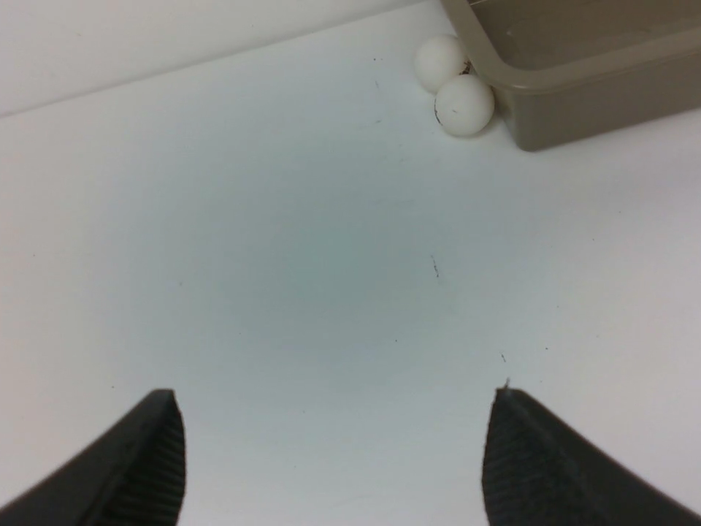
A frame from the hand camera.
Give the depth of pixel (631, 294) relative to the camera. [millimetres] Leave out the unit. 381
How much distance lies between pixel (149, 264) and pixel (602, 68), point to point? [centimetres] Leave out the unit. 29.8
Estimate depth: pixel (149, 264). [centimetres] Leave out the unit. 43.8
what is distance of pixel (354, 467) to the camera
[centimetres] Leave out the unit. 34.4
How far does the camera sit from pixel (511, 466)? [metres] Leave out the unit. 0.105
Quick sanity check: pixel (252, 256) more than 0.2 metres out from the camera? Yep
